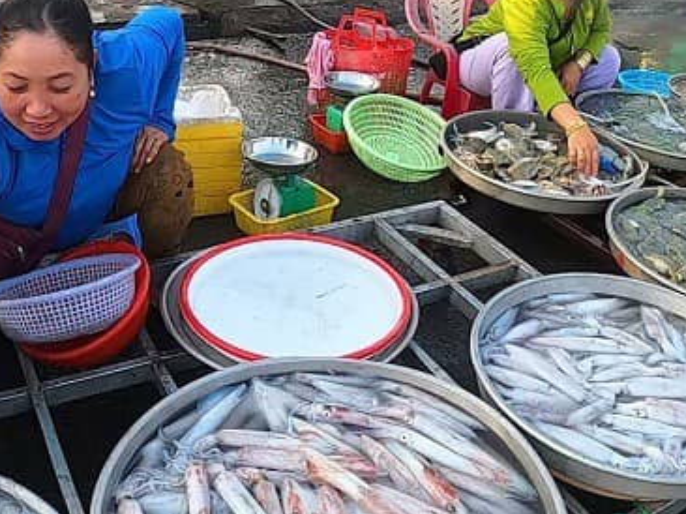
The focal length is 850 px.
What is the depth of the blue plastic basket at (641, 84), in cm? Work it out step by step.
Opposite edges: (617, 77), (670, 85)
Physical size ≈ 35.9 cm
Apparent size = √((670 - 617)² + (85 - 77)²) = 54 px
Depth = focal length × physical size / apparent size = 850 × 35.9 / 54 = 565.1 cm
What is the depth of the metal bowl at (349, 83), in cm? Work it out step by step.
Opposite edges: (325, 85), (381, 85)
Physical size ≈ 33.0 cm
Apparent size = 381 - 325 = 56 px
Depth = focal length × physical size / apparent size = 850 × 33.0 / 56 = 500.9 cm
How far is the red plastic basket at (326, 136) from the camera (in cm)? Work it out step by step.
Opposite edges: (308, 116), (348, 149)
Physical size ≈ 31.0 cm
Apparent size = √((348 - 308)² + (149 - 116)²) = 52 px
Depth = focal length × physical size / apparent size = 850 × 31.0 / 52 = 506.7 cm
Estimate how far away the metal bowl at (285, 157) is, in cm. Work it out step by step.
Opposite edges: (243, 155), (318, 155)
Physical size ≈ 34.1 cm
Apparent size = 318 - 243 = 75 px
Depth = focal length × physical size / apparent size = 850 × 34.1 / 75 = 386.5 cm
